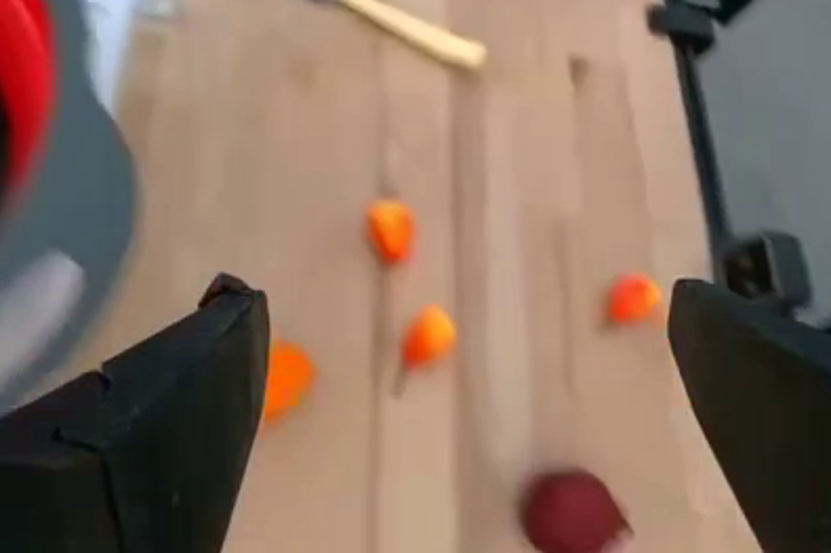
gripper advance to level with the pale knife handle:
38.1 centimeters
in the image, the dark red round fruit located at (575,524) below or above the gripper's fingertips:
below
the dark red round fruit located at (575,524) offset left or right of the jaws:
right 7.3 centimeters
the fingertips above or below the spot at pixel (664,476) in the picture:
above
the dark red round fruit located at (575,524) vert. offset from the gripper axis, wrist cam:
down 21.3 centimeters
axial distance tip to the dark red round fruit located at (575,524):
15.9 centimeters
